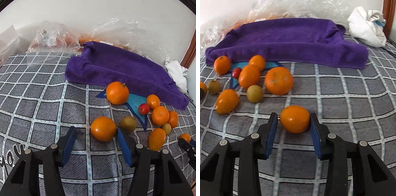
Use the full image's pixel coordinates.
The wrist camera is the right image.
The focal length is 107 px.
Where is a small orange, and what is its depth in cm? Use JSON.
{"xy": [294, 119], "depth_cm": 10.3}
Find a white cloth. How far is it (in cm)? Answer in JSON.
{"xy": [368, 29], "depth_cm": 21.0}
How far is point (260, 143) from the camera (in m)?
0.071
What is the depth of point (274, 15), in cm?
37.1
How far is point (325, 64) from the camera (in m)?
0.190
